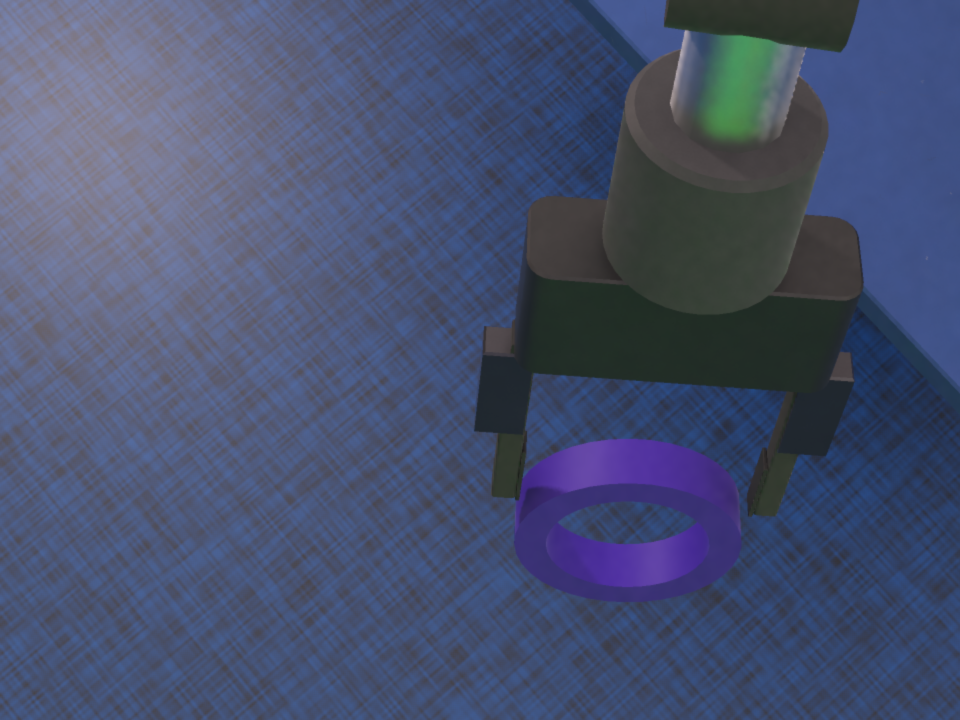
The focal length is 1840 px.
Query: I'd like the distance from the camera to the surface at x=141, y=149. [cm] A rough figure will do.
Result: 178cm
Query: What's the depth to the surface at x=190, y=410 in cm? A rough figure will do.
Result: 172cm
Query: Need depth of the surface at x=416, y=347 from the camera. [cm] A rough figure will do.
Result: 173cm
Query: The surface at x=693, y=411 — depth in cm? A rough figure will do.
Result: 171cm
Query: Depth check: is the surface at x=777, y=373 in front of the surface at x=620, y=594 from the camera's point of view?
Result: yes
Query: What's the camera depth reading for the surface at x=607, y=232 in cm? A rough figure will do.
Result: 69cm
